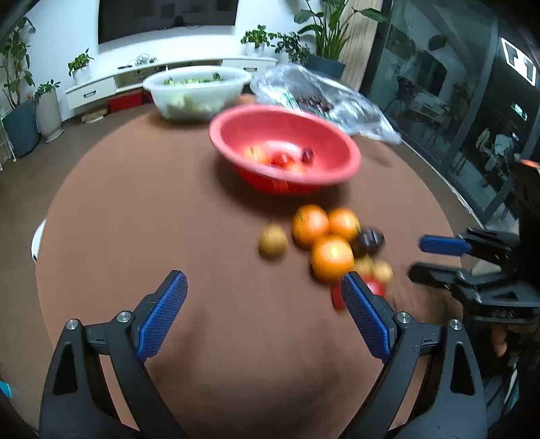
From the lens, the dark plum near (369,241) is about 17 centimeters away.
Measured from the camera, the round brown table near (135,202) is 22 centimeters away.
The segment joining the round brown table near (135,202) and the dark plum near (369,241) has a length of 26 centimeters.
